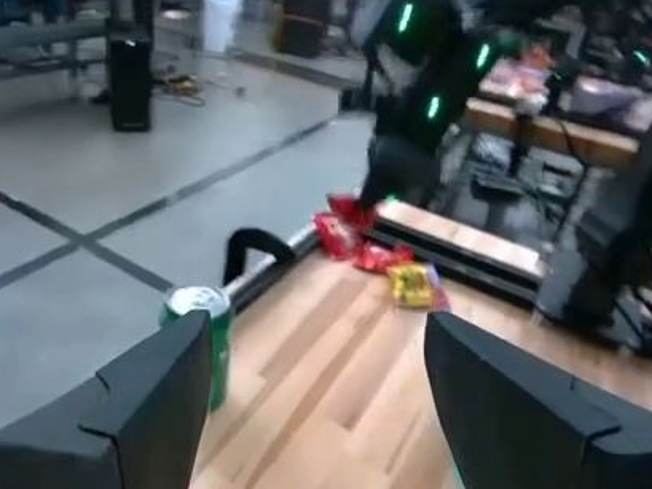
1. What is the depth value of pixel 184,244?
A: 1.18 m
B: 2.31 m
B
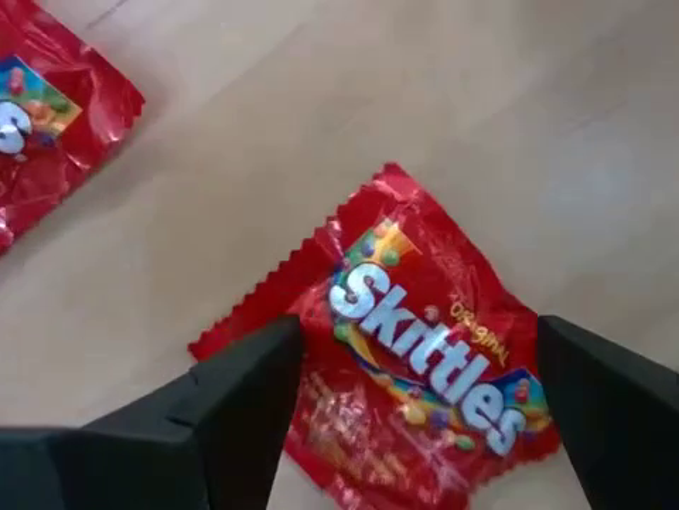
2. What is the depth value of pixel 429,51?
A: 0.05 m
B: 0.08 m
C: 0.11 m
C
